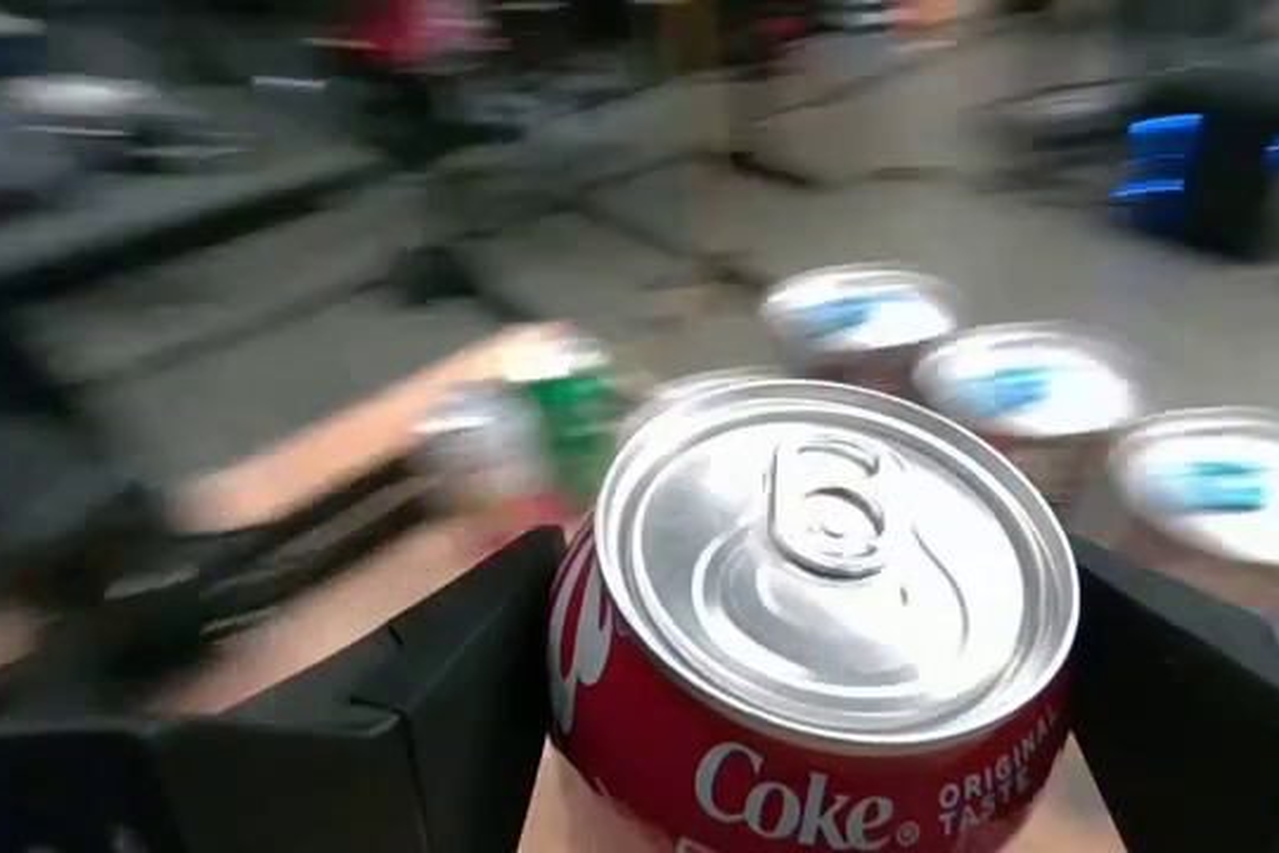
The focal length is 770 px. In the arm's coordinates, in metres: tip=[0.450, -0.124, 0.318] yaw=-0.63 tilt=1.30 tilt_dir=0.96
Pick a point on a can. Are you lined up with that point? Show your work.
Can: at (818, 603)
Spot straight below the gripper: (819, 555)
Gap right in the image ≈ -0.002 m
Gap up in the image ≈ -0.023 m
Image right, in the arm's axes = (cos(yaw), sin(yaw)) = (cos(-0.63), sin(-0.63)) = (0.808, -0.589)
Image up, in the arm's axes = (-sin(yaw), cos(yaw)) = (0.589, 0.808)
Move = gap right × image right + gap up × image up = -0.002 × (0.808, -0.589) + (-0.023) × (0.589, 0.808) = (-0.015, -0.017) m
Target = tip + move = (0.450, -0.124) + (-0.015, -0.017) = (0.435, -0.141) m
Distance to move = √((-0.015)² + (-0.017)²) = 0.023 m
Lined up (within 0.02 m)? 0.023 ≥ 0.02, so no
